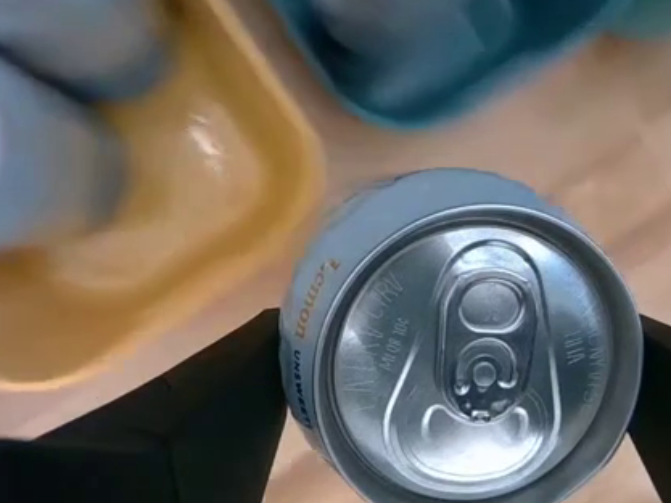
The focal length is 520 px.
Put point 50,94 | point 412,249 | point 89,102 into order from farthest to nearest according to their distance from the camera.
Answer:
point 89,102 > point 50,94 > point 412,249

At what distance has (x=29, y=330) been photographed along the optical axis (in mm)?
230

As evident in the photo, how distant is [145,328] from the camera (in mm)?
261

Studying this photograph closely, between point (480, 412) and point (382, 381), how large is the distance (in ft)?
0.054

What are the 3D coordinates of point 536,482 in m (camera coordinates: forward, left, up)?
(0.083, -0.033, -0.038)

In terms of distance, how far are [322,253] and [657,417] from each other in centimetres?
6.1

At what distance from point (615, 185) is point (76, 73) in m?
0.280

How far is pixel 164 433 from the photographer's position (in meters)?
0.062

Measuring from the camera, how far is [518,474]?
82 mm

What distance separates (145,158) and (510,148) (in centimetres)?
19.1

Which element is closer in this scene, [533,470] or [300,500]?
[533,470]

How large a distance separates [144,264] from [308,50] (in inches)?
5.11

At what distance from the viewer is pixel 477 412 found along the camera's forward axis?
3.16 inches

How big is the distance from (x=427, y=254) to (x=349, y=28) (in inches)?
5.80

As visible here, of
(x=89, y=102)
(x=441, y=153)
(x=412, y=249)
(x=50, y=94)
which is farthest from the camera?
(x=441, y=153)

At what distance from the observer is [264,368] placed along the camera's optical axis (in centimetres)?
8.9

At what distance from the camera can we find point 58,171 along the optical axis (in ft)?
0.561

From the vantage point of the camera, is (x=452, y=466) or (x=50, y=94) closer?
(x=452, y=466)

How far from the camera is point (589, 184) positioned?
0.293 meters

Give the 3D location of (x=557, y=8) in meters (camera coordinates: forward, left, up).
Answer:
(0.239, -0.108, 0.118)

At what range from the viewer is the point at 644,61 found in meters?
0.290

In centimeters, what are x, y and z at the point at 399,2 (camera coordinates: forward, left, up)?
(16.0, -2.0, 7.8)

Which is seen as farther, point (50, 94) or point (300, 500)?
point (300, 500)
